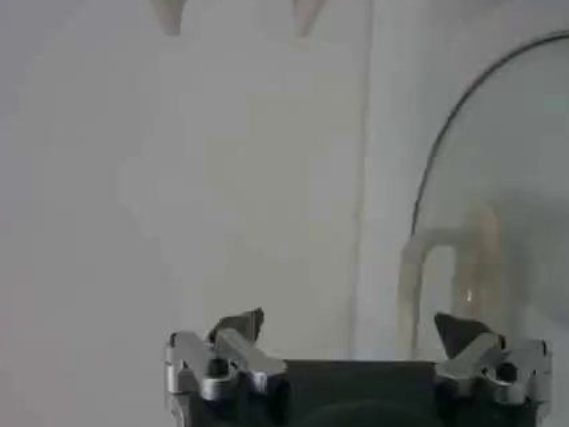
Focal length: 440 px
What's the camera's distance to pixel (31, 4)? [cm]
47.3
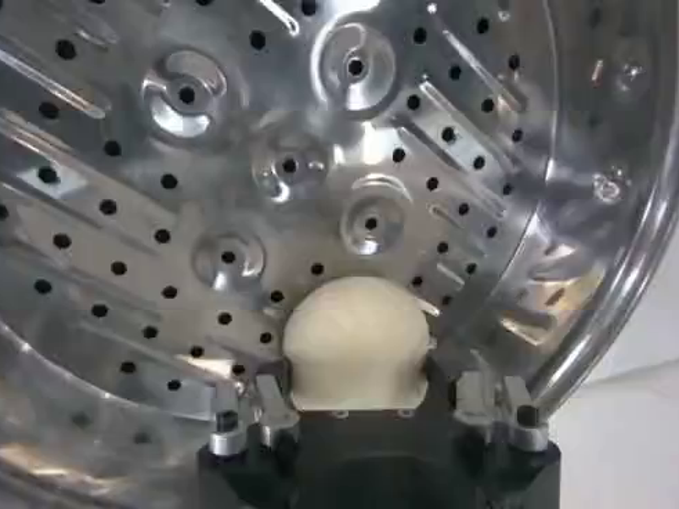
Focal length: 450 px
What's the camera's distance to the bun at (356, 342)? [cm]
19.4
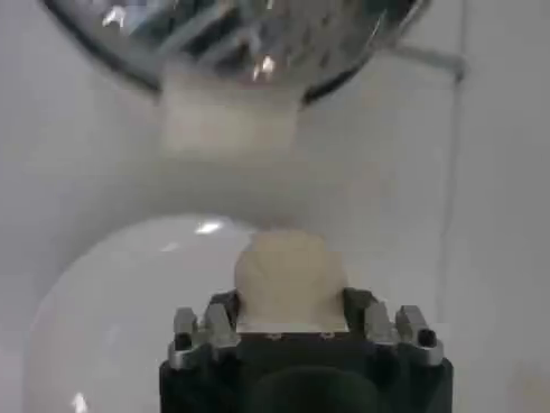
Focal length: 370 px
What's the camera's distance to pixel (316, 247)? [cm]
19.9
